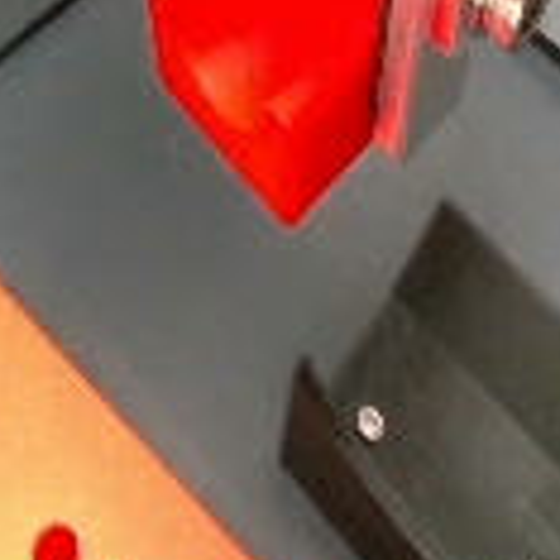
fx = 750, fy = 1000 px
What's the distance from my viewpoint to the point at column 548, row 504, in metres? About 0.313 metres
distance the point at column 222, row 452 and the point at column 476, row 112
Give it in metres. About 0.187 metres
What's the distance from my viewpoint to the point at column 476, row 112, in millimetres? About 388 millimetres
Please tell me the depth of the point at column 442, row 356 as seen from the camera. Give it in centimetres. About 33.3 centimetres
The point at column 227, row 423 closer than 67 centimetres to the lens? Yes
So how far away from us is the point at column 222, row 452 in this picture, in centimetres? About 31.8 centimetres
